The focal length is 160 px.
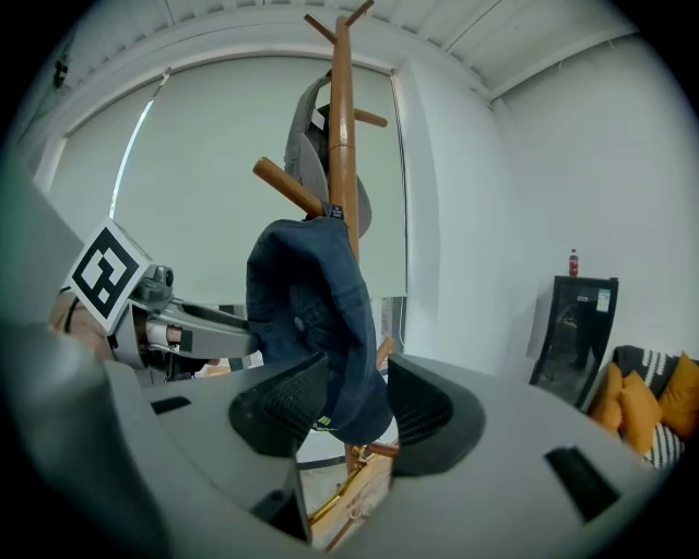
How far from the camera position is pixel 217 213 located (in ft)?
1.907

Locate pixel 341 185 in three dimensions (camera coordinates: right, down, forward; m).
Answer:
(-0.012, -0.097, 0.164)

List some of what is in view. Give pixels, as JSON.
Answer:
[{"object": "navy cap", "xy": [311, 318]}]

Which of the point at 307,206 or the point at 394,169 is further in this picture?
the point at 394,169

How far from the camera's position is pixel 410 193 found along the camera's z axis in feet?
2.756

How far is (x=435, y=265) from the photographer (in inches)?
27.91

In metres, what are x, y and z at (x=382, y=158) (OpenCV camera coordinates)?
(0.168, -0.651, 0.799)

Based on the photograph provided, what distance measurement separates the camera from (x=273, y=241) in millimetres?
127

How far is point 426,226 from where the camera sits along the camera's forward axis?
0.745m

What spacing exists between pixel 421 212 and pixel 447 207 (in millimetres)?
143

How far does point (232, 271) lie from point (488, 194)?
111.4 cm

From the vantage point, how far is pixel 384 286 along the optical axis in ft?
2.719

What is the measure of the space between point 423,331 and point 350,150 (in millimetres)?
840

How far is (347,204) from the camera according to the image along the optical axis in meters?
0.167

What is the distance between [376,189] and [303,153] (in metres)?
0.712

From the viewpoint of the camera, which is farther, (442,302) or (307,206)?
(442,302)

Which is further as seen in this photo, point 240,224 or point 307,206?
point 240,224

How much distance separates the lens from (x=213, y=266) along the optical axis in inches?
23.27
